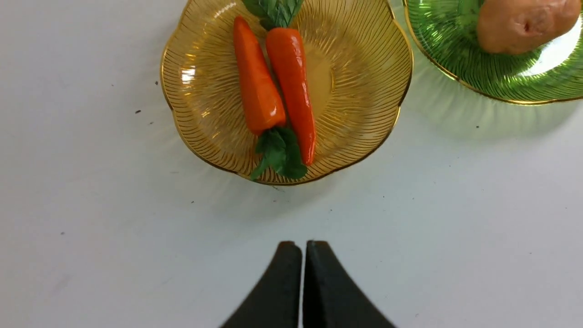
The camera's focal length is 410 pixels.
[INFO] distance from camera to the spot at x=53, y=140: 44.4 cm.
[INFO] range the spot at x=53, y=140 to the spot at x=362, y=69: 34.0 cm.
[INFO] Euclidean distance the spot at x=62, y=205 to the spot at x=125, y=93: 13.5 cm.
[INFO] the spot at x=62, y=205 distance to camera: 42.7 cm.
[INFO] the spot at x=362, y=69 z-depth: 43.4 cm.
[INFO] the spot at x=125, y=93 camera range: 45.3 cm.
[INFO] point-to-point distance the spot at x=165, y=297–the spot at x=224, y=300: 5.8 cm.
